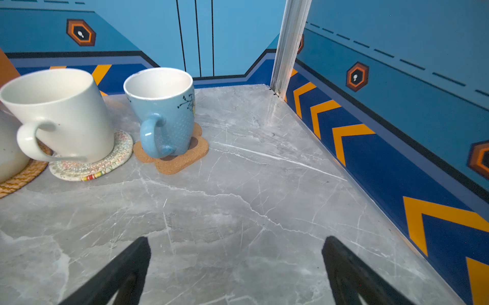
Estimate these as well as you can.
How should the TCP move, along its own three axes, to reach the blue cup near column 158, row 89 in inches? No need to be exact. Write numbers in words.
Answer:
Left: four inches, up: two inches and forward: eight inches
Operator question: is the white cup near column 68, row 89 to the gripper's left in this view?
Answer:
Yes
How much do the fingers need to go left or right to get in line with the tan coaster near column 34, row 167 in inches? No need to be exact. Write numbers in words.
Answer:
Left: eleven inches
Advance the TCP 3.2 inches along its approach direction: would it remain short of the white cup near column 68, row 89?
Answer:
Yes
